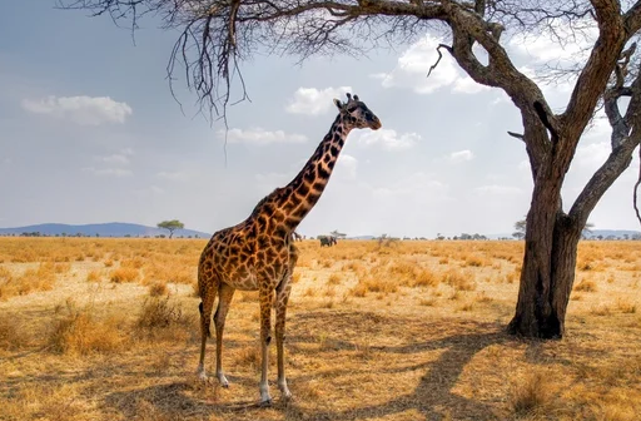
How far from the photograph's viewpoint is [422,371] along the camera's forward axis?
22.4 ft

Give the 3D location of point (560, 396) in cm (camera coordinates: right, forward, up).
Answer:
(277, 575, -215)

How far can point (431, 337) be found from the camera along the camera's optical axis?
28.6 feet

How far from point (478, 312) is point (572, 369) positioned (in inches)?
188

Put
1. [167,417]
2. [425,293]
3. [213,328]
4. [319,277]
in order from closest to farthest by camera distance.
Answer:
[167,417] → [213,328] → [425,293] → [319,277]

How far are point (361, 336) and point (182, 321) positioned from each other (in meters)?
3.40

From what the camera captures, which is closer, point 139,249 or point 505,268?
point 505,268

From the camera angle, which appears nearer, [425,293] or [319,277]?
[425,293]

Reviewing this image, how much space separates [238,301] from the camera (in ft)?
41.0

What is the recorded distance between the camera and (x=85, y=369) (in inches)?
274

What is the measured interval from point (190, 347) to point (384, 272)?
12.8m

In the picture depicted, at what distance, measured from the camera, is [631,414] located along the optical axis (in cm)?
516

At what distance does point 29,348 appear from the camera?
26.0 feet

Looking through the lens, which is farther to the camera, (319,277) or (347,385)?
(319,277)

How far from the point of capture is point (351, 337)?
8.78m

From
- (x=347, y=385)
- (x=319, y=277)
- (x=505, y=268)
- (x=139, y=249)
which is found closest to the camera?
(x=347, y=385)

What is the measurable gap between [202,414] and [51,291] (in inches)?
426

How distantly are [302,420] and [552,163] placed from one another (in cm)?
547

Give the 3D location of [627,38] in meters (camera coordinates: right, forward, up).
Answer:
(4.11, 6.75, 2.30)

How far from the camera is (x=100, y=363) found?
721 cm

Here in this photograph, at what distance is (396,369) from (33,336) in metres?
6.01

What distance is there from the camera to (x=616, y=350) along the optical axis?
7.82m

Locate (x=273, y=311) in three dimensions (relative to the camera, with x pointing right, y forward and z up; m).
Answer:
(-1.13, 12.36, -2.44)
